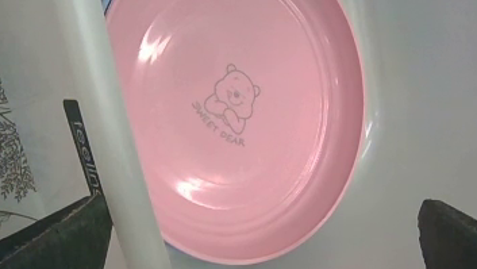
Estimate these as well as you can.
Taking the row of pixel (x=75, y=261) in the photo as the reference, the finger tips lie above it.
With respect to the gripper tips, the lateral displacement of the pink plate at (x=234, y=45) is 2.1 cm to the left.
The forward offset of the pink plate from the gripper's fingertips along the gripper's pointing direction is 17.8 cm.
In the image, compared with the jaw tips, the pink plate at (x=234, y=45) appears higher.
